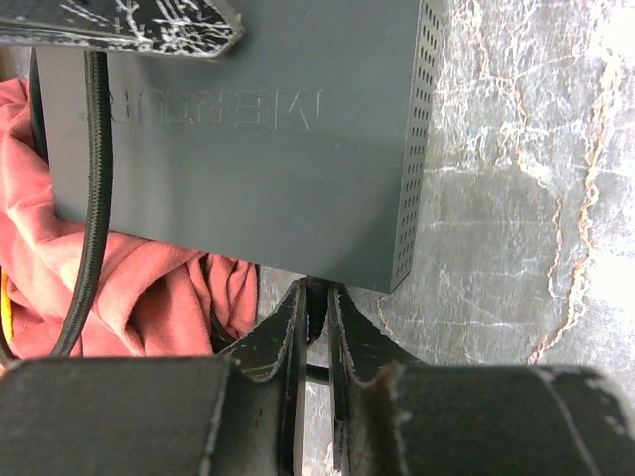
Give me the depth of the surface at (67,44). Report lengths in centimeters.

9.1 cm

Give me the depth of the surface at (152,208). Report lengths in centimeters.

14.3 cm

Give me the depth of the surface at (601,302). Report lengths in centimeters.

10.7 cm

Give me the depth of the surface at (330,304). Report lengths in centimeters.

12.0 cm

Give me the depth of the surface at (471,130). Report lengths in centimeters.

11.7 cm

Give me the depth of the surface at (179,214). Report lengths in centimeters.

13.8 cm

